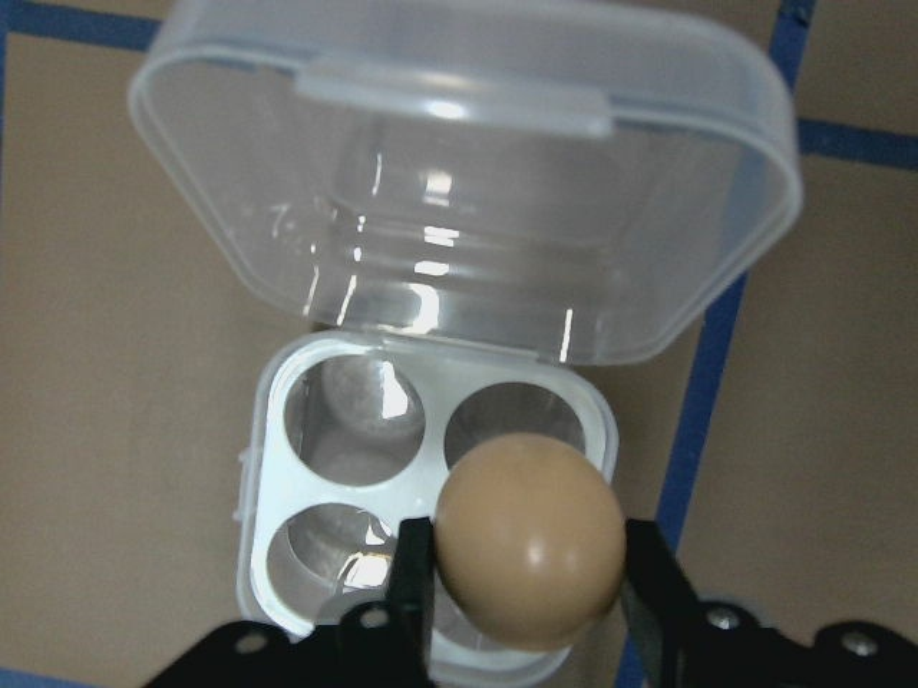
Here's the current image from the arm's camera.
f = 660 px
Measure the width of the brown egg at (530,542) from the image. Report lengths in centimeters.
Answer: about 3.9 cm
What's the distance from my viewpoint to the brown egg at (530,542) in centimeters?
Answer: about 12.7 cm
